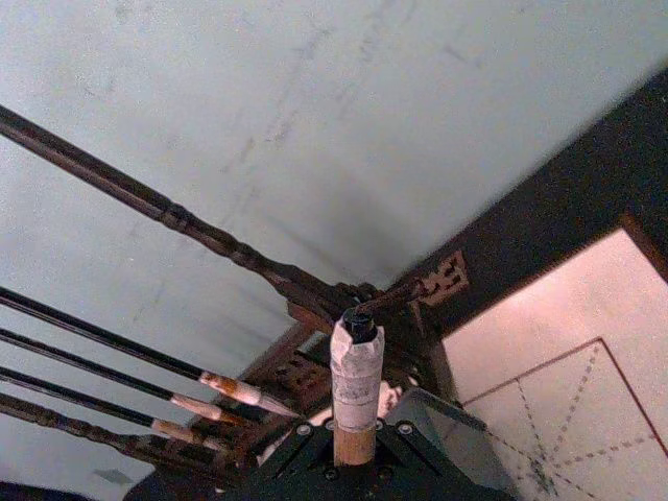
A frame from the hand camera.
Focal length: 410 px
farther target (the point at (323,405), the point at (598,290)): The point at (323,405).
the point at (185,390) vs the point at (602,32) nearer: The point at (602,32).
the point at (168,320) camera distance: 45.1 centimetres.
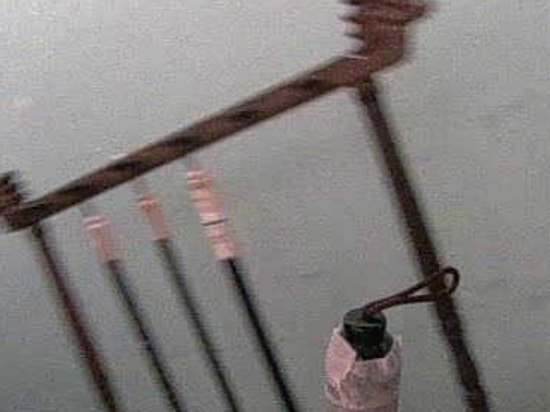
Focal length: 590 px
farther target (the point at (243,351), the point at (153,210)): The point at (243,351).
the point at (134,191) vs the point at (480,342) nearer: The point at (480,342).
the point at (11,63) camera distance: 55.7 centimetres.
